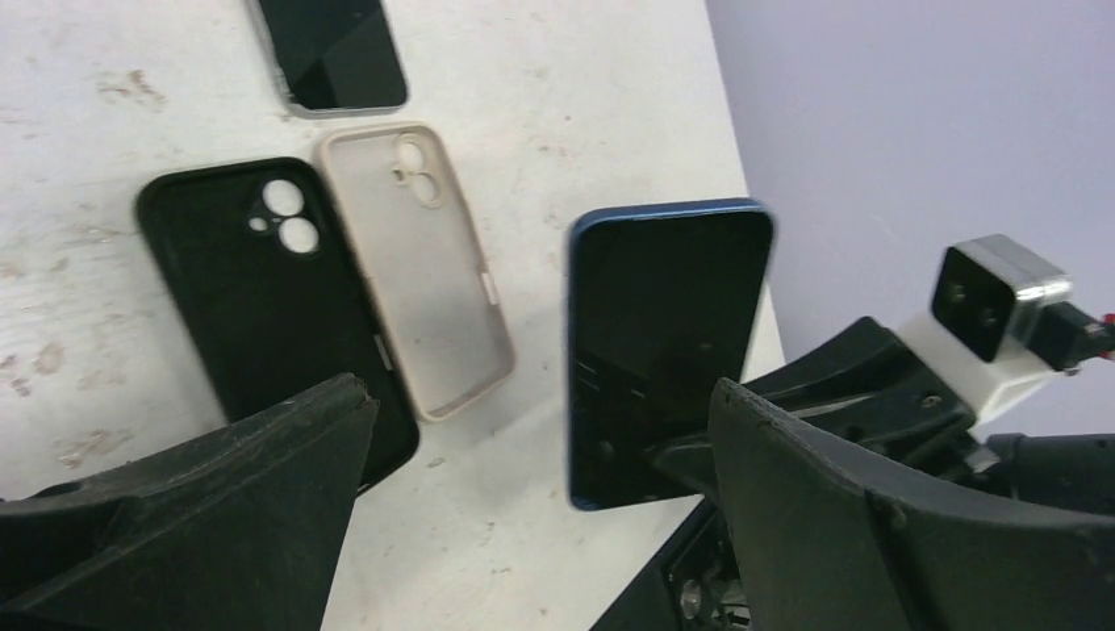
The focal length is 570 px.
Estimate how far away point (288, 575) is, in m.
0.105
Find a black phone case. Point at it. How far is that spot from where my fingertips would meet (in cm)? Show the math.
Where the fingertips would meet: at (534, 387), depth ≈ 14.9 cm
Black phone case: at (272, 303), depth ≈ 24.4 cm
Ahead = object depth − fingertip depth = 24.4 − 14.9 = 9.5 cm
Right of the fingertips ≈ -11.6 cm
Down from the fingertips ≈ -2.5 cm
Straight-line distance = √(ahead² + right² + down²) = √(9.5² + (-11.6)² + (-2.5)²) = 15.2 cm
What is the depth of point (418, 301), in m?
0.300
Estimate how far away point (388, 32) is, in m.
0.299
